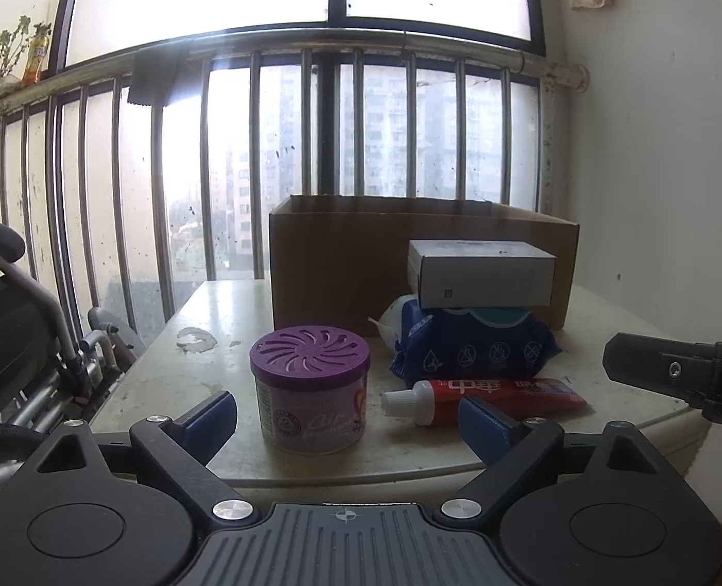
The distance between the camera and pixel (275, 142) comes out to 86.8 cm.
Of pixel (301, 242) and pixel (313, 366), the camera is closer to pixel (313, 366).
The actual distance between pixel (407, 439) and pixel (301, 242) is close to 17.9 cm.
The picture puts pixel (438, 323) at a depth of 23.6 cm.
